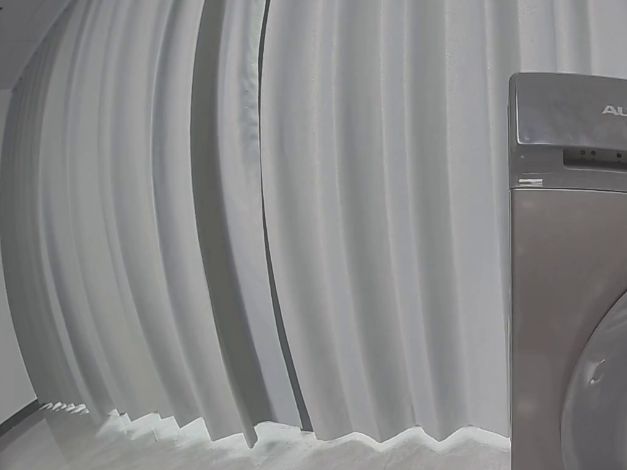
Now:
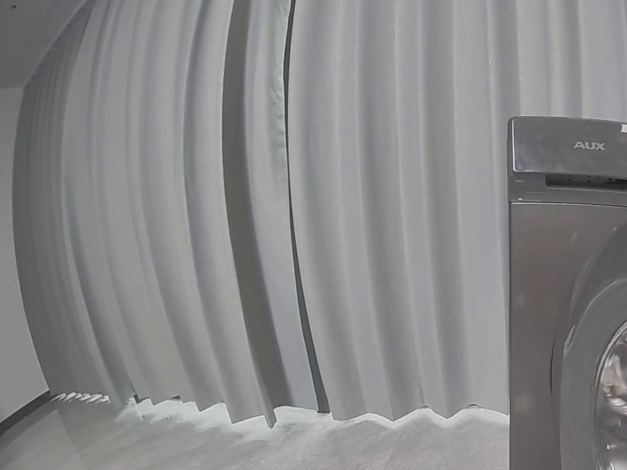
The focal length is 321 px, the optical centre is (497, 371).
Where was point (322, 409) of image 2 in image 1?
[305, 427]
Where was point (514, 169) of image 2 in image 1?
[519, 142]
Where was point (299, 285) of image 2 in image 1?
[275, 292]
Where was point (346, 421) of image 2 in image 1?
[330, 441]
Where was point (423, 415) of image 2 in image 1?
[414, 435]
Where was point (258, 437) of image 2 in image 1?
[240, 455]
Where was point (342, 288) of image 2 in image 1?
[322, 295]
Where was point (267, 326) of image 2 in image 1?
[244, 338]
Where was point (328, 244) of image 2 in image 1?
[306, 246]
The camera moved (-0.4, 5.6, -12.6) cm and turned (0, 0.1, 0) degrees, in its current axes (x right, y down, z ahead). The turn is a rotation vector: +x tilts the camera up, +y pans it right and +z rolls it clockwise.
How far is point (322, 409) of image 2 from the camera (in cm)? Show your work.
In image 1: (305, 427)
Lens distortion: too large to triangulate
Depth ≈ 122.9 cm
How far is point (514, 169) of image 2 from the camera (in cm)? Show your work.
In image 1: (519, 142)
Lens distortion: too large to triangulate
Depth ≈ 39.0 cm
